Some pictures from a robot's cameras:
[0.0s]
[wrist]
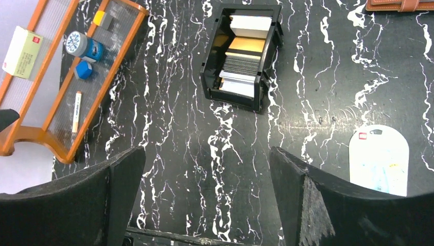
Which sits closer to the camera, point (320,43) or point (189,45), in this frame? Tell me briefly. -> The closer one is point (320,43).
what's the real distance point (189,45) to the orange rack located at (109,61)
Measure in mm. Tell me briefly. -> Straight line: 272 mm.
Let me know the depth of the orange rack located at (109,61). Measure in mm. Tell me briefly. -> 652 mm, roughly.
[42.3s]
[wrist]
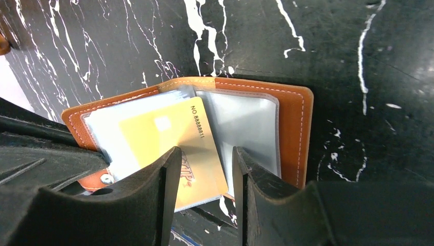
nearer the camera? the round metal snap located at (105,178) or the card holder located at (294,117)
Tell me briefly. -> the card holder
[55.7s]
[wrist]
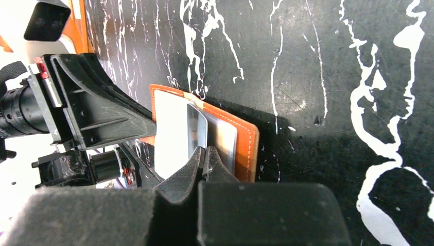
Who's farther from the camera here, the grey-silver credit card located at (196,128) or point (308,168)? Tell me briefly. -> The farther one is the grey-silver credit card located at (196,128).
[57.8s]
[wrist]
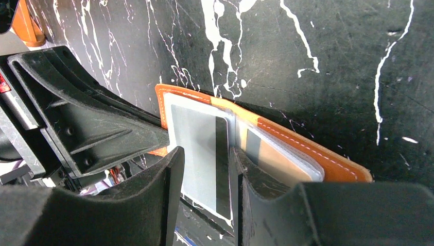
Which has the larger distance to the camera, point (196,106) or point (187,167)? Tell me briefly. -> Point (187,167), by depth.
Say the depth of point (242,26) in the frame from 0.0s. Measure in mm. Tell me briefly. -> Looks like 427 mm.
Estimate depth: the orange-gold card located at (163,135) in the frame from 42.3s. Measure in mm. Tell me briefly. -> Roughly 145 mm from the viewpoint.
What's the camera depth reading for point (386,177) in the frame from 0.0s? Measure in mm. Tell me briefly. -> Somewhere near 349 mm.
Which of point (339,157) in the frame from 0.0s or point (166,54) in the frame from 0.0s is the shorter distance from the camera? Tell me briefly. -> Pretty sure it's point (339,157) in the frame from 0.0s.
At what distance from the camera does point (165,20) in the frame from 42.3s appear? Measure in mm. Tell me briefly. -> 147 mm.
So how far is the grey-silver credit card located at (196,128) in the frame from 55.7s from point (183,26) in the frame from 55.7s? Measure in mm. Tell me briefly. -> Straight line: 83 mm.
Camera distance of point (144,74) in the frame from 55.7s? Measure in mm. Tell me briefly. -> The depth is 283 mm.
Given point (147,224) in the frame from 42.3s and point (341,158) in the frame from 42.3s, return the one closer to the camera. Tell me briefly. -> That would be point (147,224) in the frame from 42.3s.
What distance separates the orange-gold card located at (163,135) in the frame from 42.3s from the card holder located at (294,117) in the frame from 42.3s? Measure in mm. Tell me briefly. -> Roughly 81 mm.
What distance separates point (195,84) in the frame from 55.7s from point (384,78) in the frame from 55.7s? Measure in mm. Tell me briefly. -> ~132 mm
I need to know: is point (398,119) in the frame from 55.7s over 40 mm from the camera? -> yes
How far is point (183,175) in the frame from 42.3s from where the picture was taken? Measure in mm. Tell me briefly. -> The depth is 158 mm.
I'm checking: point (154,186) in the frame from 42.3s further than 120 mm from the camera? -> no
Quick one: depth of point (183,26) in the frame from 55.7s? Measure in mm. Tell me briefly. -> It's about 181 mm away.
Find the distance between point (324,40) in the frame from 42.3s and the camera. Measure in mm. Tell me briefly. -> Somewhere near 95 mm.
